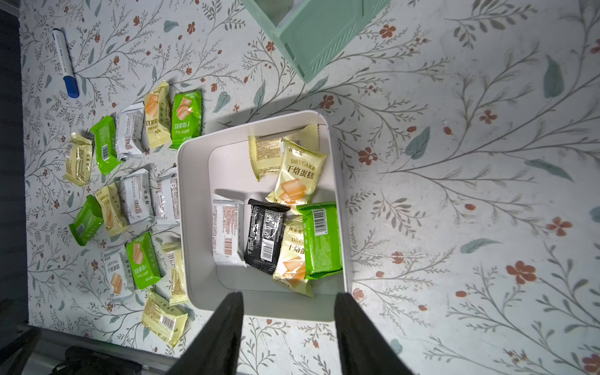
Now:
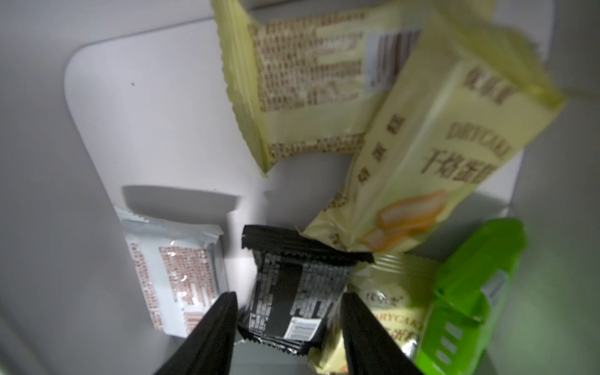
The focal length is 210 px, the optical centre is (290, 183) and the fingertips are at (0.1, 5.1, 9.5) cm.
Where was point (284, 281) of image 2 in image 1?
[259, 215]
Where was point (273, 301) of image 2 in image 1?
[255, 225]
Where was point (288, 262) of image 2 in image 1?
[260, 207]
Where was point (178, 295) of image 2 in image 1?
[224, 229]
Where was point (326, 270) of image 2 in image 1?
[273, 213]
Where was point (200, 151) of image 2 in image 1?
[241, 175]
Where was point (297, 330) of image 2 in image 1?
[265, 249]
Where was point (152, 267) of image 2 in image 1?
[218, 215]
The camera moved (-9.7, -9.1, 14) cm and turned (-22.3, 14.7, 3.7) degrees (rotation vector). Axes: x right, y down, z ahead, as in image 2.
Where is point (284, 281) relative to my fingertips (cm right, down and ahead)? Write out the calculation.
In image 1: (259, 215)
Lens distortion: small
Without the rotation = (259, 215) rotated by (22.3, -14.7, -3.7) degrees = (198, 135)
Shift in y = 135 - 281 = -146 px
Pixels from centre = 135 - 183 = -48 px
Depth = (focal length * move down - pixels from centre * move ahead) / shift = (210 * (-9.1) - (-48) * 14) / (-146) = (-1911 - (-672)) / (-146) = -1239 / (-146) = 8.5 cm
Right of the camera: about -0.3 cm
Down from the camera: about 3.7 cm
Offset = (right, down, depth) - fingertips = (-0.3, 3.7, 8.5) - (0.1, 5.1, 9.5) = (-0.4, -1.4, -1.0) cm
If I closed now, would that point be between the fingertips? maybe
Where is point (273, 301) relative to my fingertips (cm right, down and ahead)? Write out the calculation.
In image 1: (255, 225)
Lens distortion: small
Without the rotation = (255, 225) rotated by (22.3, -14.7, -3.7) degrees = (196, 146)
Shift in y = 146 - 301 = -155 px
Pixels from centre = 146 - 183 = -37 px
Depth = (focal length * move down - pixels from centre * move ahead) / shift = (210 * (-9.1) - (-37) * 14) / (-155) = (-1911 - (-518)) / (-155) = -1393 / (-155) = 9.0 cm
Right of the camera: about -0.7 cm
Down from the camera: about 4.7 cm
Offset = (right, down, depth) - fingertips = (-0.7, 4.7, 9.0) - (0.1, 5.1, 9.5) = (-0.8, -0.4, -0.5) cm
If I closed now, would that point be between the fingertips? yes
